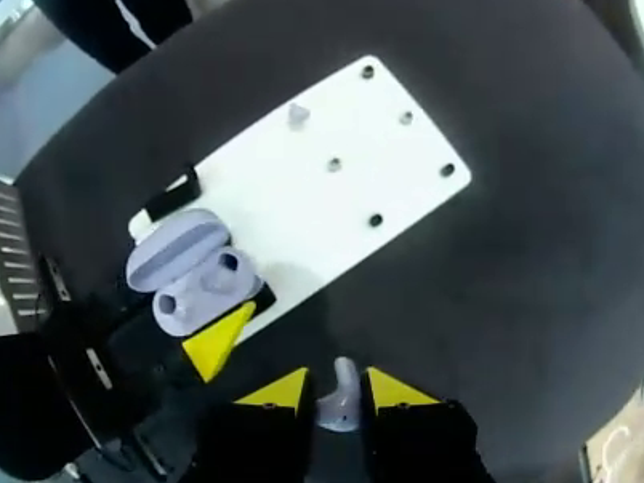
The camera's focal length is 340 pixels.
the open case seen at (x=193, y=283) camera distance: 0.133 meters
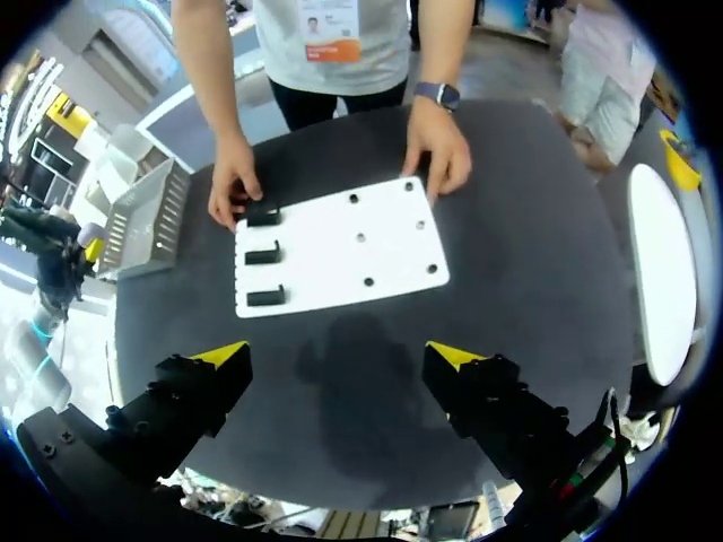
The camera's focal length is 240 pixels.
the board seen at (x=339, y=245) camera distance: 0.316 meters
